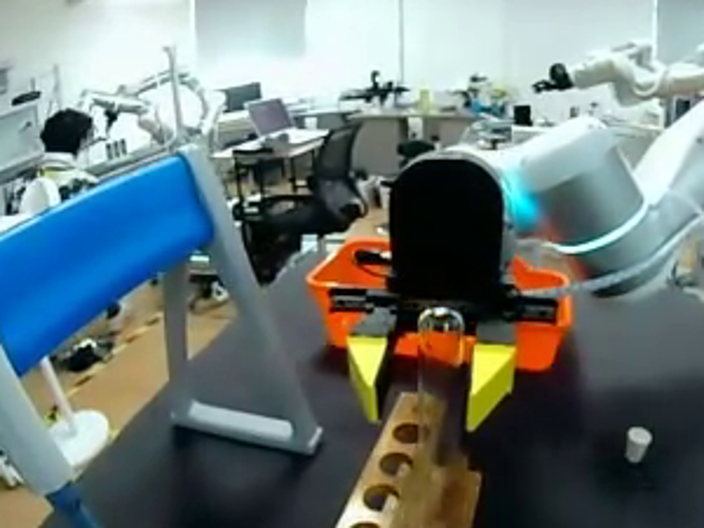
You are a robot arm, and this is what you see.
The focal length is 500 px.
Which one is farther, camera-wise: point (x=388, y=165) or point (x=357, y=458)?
Point (x=388, y=165) is the farther one.
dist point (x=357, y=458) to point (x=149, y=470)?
About 0.7 feet.
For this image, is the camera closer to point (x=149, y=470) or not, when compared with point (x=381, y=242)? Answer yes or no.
yes
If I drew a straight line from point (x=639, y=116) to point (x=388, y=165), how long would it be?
Roughly 8.5 feet.
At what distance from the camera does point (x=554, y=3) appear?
That's 13.8 feet.
